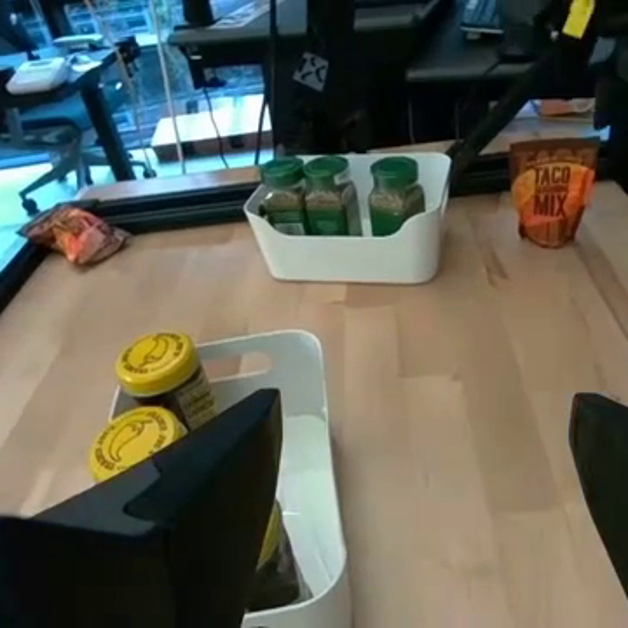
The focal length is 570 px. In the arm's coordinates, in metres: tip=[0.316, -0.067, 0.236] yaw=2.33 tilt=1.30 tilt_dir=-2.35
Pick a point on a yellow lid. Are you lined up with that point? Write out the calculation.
Yellow lid: at (143, 428)
Going straight down, the gripper lands: below the picture
Offset right in the picture ≈ -0.140 m
Offset up in the picture ≈ 0.129 m
Picture right, in the arm's axes = (cos(yaw), sin(yaw)) = (cos(2.33), sin(2.33)) = (-0.688, 0.725)
Picture up, in the arm's axes = (-sin(yaw), cos(yaw)) = (-0.725, -0.688)
Move = offset right × picture right + offset up × picture up = -0.140 × (-0.688, 0.725) + 0.129 × (-0.725, -0.688) = (0.003, -0.190) m
Goal = tip + move = (0.316, -0.067) + (0.003, -0.190) = (0.319, -0.257) m
Length of the move = √(0.003² + (-0.190)²) = 0.190 m
Lined up (within 0.02 m)? 0.190 ≥ 0.02, so no
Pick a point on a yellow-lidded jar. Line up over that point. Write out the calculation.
Yellow-lidded jar: at (159, 374)
Going straight down, the gripper lands: below the picture
Offset right in the picture ≈ -0.144 m
Offset up in the picture ≈ 0.172 m
Picture right, in the arm's axes = (cos(yaw), sin(yaw)) = (cos(2.33), sin(2.33)) = (-0.688, 0.725)
Picture up, in the arm's axes = (-sin(yaw), cos(yaw)) = (-0.725, -0.688)
Move = offset right × picture right + offset up × picture up = -0.144 × (-0.688, 0.725) + 0.172 × (-0.725, -0.688) = (-0.026, -0.223) m
Goal = tip + move = (0.316, -0.067) + (-0.026, -0.223) = (0.290, -0.290) m
Length of the move = √((-0.026)² + (-0.223)²) = 0.225 m
Lined up to begin with (within 0.02 m)? 0.225 ≥ 0.02, so no
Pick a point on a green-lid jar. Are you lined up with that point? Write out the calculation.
Green-lid jar: at (396, 199)
Going straight down, the gripper lands: below the picture
Offset right in the picture ≈ 0.006 m
Offset up in the picture ≈ 0.413 m
Picture right, in the arm's axes = (cos(yaw), sin(yaw)) = (cos(2.33), sin(2.33)) = (-0.688, 0.725)
Picture up, in the arm's axes = (-sin(yaw), cos(yaw)) = (-0.725, -0.688)
Move = offset right × picture right + offset up × picture up = 0.006 × (-0.688, 0.725) + 0.413 × (-0.725, -0.688) = (-0.304, -0.280) m
Goal = tip + move = (0.316, -0.067) + (-0.304, -0.280) = (0.012, -0.347) m
Length of the move = √((-0.304)² + (-0.280)²) = 0.413 m
Lined up (within 0.02 m)? 0.413 ≥ 0.02, so no
